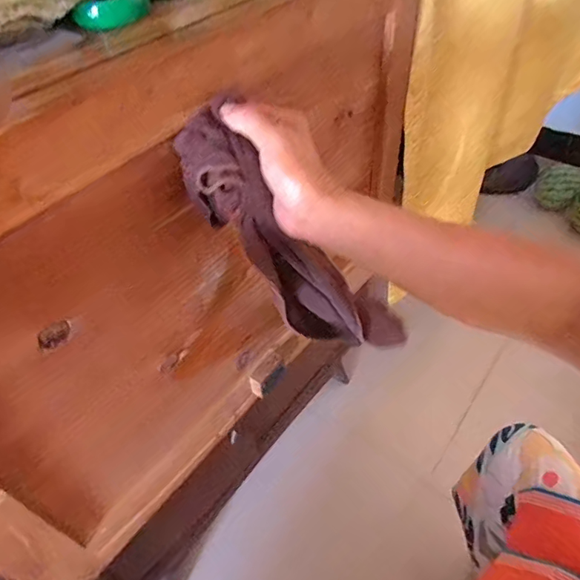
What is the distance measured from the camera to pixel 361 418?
3.968 ft

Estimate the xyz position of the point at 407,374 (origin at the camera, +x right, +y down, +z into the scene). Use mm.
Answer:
(305, 221, 1194)

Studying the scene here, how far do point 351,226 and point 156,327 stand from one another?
0.243 m

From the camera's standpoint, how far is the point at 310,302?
560 mm

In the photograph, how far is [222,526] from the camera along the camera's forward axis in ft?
3.450

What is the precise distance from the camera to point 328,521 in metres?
1.137

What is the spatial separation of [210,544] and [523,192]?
152.8 cm

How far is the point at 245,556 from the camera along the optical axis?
1.047 metres

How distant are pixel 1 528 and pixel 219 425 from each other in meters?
0.291

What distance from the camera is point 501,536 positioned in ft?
2.173

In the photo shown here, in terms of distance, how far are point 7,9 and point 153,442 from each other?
449 millimetres

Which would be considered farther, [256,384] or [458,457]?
[458,457]

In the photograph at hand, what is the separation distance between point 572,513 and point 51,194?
0.647 meters

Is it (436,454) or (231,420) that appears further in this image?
(436,454)

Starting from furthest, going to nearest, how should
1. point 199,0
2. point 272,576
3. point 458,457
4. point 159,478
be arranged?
1. point 458,457
2. point 272,576
3. point 159,478
4. point 199,0

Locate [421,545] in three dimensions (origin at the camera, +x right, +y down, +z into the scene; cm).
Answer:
(32.1, 62.3, 112.1)

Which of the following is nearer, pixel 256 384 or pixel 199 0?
pixel 199 0

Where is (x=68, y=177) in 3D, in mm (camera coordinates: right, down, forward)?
(-151, -77, 313)

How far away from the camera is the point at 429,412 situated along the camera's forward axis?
118.2cm

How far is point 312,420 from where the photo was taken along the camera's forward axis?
1.201 m

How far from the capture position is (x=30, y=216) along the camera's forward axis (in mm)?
300

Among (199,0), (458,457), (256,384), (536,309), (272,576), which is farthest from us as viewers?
(458,457)

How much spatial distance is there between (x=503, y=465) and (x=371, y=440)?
0.570 meters
